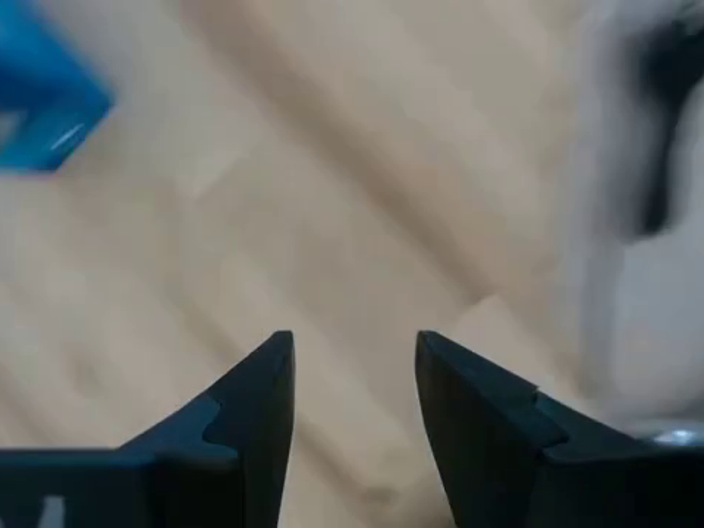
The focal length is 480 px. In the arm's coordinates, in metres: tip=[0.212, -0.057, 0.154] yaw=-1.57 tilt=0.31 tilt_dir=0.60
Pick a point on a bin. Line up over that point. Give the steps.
Bin: at (687, 251)
Where the gripper would land: (386, 268)
Gap right in the image ~ 0.156 m
Gap up in the image ~ 0.012 m
Image right, in the arm's axes = (cos(yaw), sin(yaw)) = (cos(-1.57), sin(-1.57)) = (0.001, -1.000)
Image up, in the arm's axes = (-sin(yaw), cos(yaw)) = (1.000, 0.001)
Move = gap right * image right + gap up * image up = 0.156 * (0.001, -1.000) + 0.012 * (1.000, 0.001) = (0.012, -0.156) m
Goal = tip + move = (0.212, -0.057) + (0.012, -0.156) = (0.224, -0.213) m
Length of the move = sqrt(0.012**2 + (-0.156)**2) = 0.156 m
Lined up already (within 0.02 m)? 0.156 >= 0.02, so no
